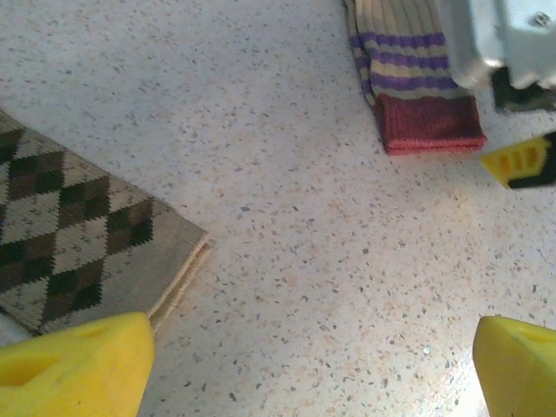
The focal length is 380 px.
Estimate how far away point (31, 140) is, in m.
0.204
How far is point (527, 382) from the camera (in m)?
0.071
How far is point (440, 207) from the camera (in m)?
0.249
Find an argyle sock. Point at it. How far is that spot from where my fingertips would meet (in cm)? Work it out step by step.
Where the fingertips would meet: pixel (312, 336), depth ≈ 9.3 cm
Argyle sock: pixel (72, 226), depth ≈ 19.0 cm
Forward = object depth − fingertip depth = 19.0 − 9.3 = 9.7 cm
Right of the fingertips ≈ -11.9 cm
Down from the fingertips ≈ -1.9 cm
Total distance = √(forward² + right² + down²) = √(9.7² + (-11.9)² + (-1.9)²) = 15.5 cm
